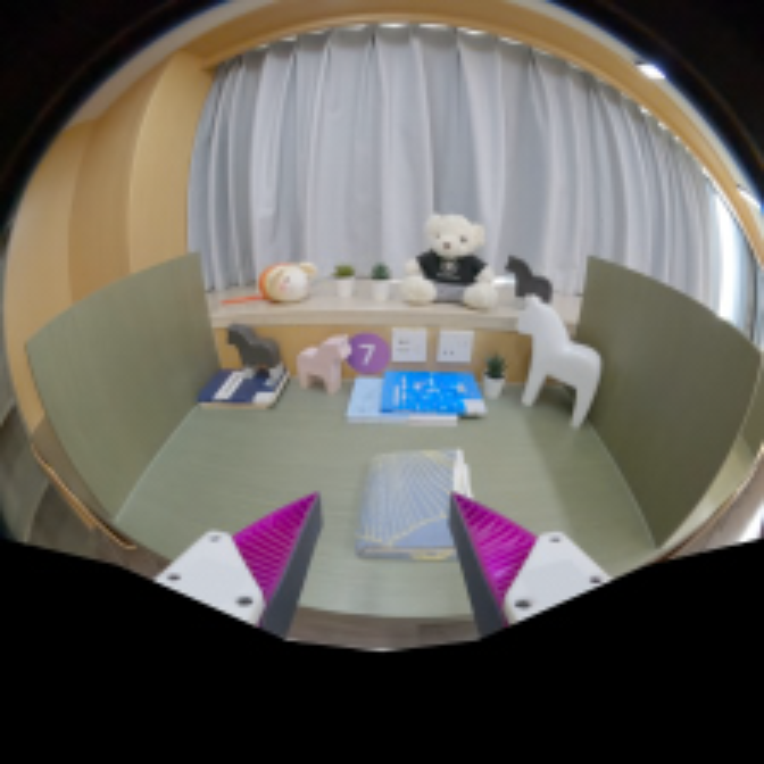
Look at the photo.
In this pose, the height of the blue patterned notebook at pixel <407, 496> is 0.049 m.
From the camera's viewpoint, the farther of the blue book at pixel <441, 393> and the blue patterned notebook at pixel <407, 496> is the blue book.
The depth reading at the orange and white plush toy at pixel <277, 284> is 0.743 m.
